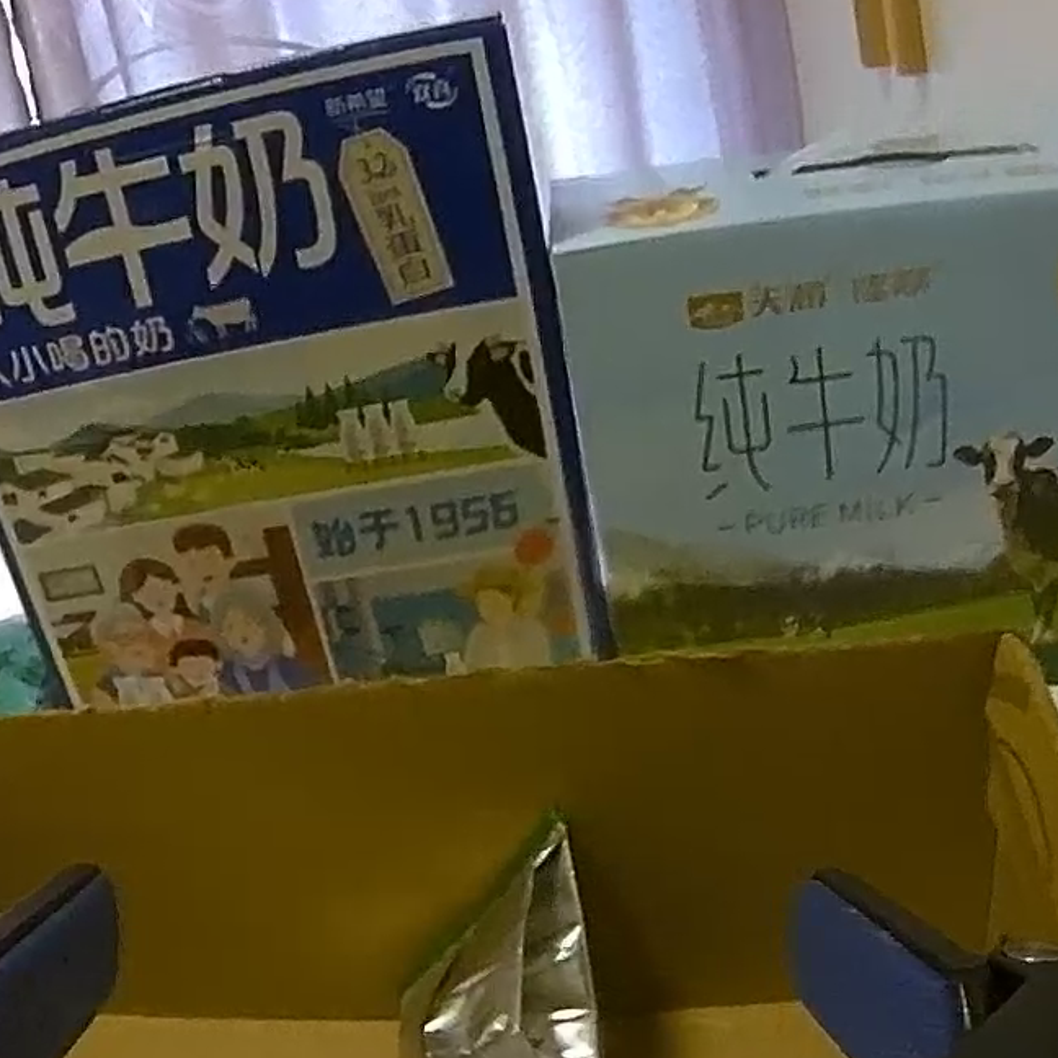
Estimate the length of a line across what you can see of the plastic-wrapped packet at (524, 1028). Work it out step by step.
Actual size ≈ 4.1 cm
Opposite edges: (412, 1052), (597, 1014)
Size in the image = sqrt((597 - 412)^2 + (1052 - 1014)^2) = 189 px
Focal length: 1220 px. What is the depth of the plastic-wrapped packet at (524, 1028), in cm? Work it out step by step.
Distance = focal length * actual size / size in the image = 1220 * 4.1 / 189 = 26.5 cm
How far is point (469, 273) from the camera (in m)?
0.394
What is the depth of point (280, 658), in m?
0.470
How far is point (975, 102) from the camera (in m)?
0.706
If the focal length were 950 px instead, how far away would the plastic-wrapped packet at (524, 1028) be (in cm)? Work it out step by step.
Distance = focal length * actual size / size in the image = 950 * 4.1 / 189 = 20.6 cm
